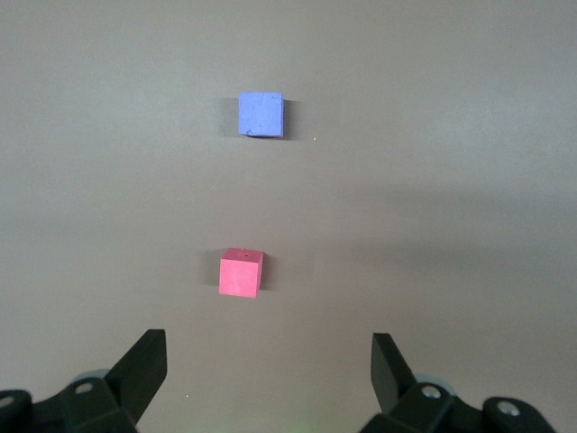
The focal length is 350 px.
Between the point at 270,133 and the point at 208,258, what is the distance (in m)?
0.24

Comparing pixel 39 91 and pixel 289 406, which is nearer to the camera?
pixel 39 91

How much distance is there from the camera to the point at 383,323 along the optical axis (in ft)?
2.02

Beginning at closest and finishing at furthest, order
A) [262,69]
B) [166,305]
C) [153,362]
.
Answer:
[153,362]
[262,69]
[166,305]

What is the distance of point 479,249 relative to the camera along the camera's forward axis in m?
0.58

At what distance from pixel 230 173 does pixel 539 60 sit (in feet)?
1.66

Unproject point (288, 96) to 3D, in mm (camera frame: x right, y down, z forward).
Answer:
(-5, -195, 547)

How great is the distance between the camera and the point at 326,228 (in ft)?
1.92

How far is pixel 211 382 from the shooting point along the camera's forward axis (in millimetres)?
654

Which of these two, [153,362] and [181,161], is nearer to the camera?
[153,362]

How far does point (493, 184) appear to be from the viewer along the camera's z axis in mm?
562

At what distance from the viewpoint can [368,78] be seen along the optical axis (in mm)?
537

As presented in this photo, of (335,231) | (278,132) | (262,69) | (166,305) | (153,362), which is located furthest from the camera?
(166,305)

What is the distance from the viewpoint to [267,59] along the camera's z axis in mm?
537

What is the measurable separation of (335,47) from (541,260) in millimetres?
487

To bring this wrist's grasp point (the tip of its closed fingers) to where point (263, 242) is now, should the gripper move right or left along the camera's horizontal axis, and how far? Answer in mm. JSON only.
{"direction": "left", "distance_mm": 37}

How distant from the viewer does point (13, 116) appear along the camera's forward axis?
567mm

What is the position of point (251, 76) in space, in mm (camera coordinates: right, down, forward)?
(-61, -224, 543)

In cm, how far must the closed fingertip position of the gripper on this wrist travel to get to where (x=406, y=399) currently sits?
7.5

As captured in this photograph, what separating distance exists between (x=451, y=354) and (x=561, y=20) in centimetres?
55.6

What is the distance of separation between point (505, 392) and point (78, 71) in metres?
0.92

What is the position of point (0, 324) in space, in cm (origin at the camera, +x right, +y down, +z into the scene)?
(-54.0, 19.3, 64.3)

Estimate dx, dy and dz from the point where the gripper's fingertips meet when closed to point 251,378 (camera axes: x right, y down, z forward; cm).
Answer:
(-6.5, 23.2, 48.5)

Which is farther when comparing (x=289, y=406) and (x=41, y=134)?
(x=289, y=406)

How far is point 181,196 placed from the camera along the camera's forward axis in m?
0.58

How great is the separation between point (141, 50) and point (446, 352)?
72.2cm

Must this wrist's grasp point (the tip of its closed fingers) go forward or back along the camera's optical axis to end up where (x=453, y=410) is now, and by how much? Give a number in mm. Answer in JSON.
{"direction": "back", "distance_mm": 65}
